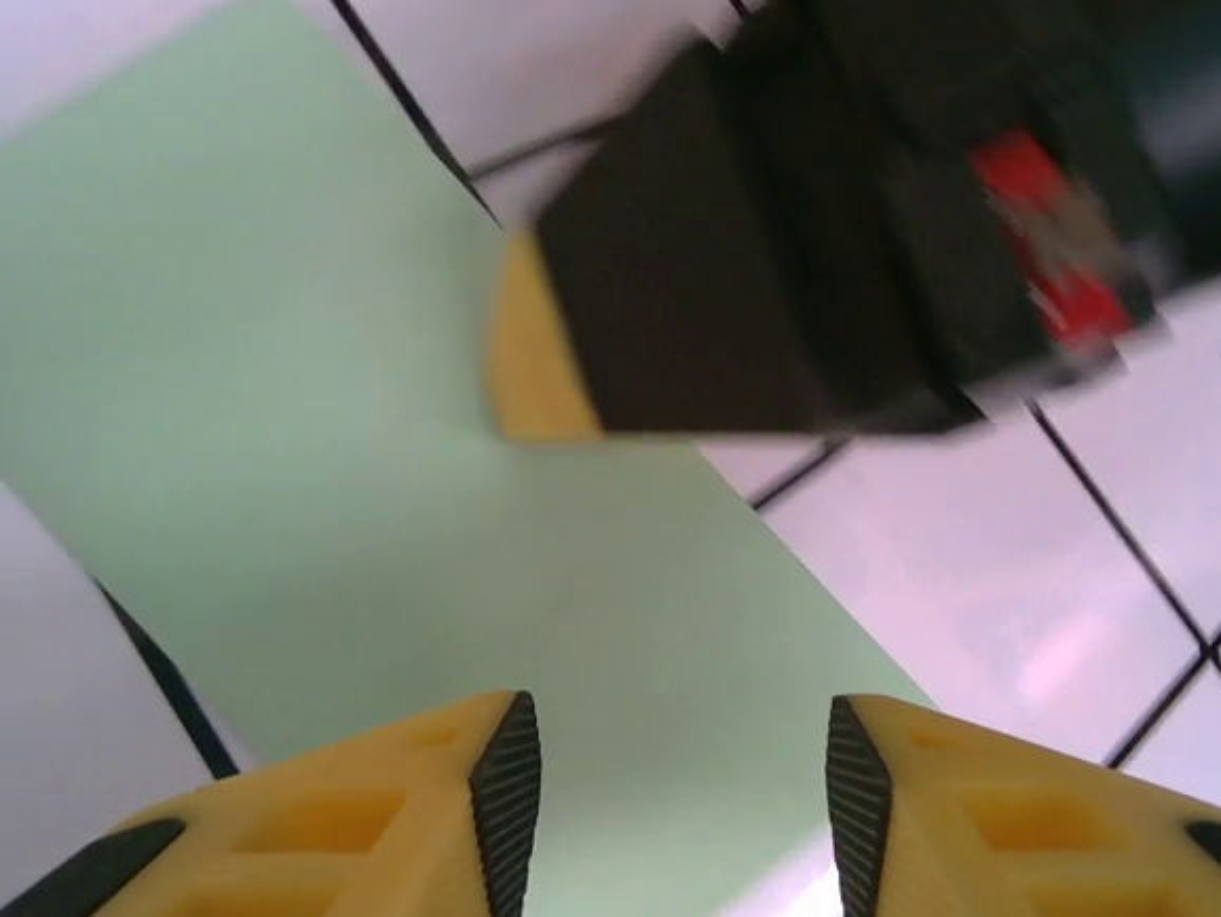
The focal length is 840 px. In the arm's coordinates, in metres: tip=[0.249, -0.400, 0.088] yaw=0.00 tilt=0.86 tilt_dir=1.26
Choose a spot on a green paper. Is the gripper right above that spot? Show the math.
Green paper: pixel (246, 286)
Where the gripper would land: (549, 728)
Offset right in the image: about -0.068 m
Offset up in the image: about 0.086 m
Image right, in the arm's axes = (cos(yaw), sin(yaw)) = (cos(0.00), sin(0.00)) = (1.000, 0.000)
Image up, in the arm's axes = (-sin(yaw), cos(yaw)) = (0.000, 1.000)
Move = offset right * image right + offset up * image up = -0.068 * (1.000, 0.000) + 0.086 * (0.000, 1.000) = (-0.068, 0.086) m
Target = tip + move = (0.249, -0.400) + (-0.068, 0.086) = (0.181, -0.314) m
Length of the move = sqrt((-0.068)^2 + 0.086^2) = 0.110 m
Lined up (within 0.02 m)? 0.110 >= 0.02, so no
